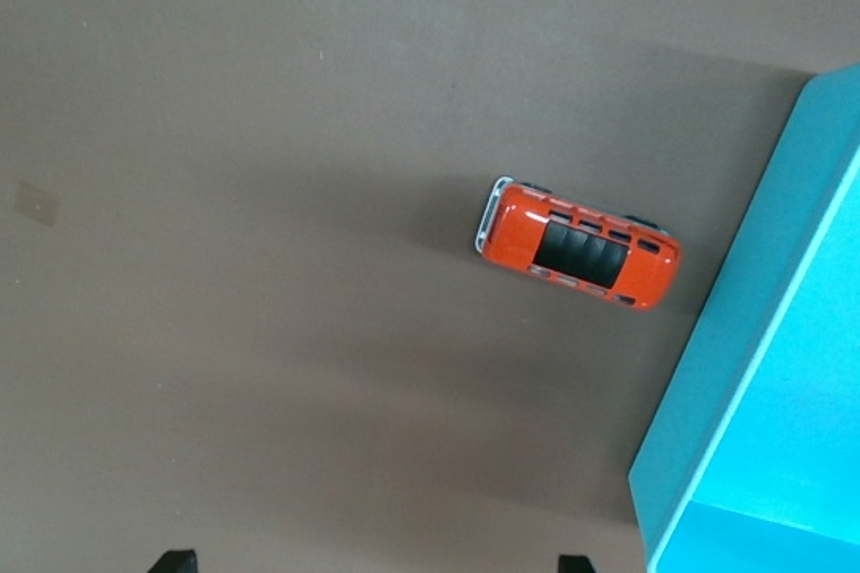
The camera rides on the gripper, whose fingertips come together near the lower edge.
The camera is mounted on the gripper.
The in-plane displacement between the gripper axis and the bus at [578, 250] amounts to 4.0 in right and 3.7 in up.
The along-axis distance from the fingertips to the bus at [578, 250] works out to 7.9 in.
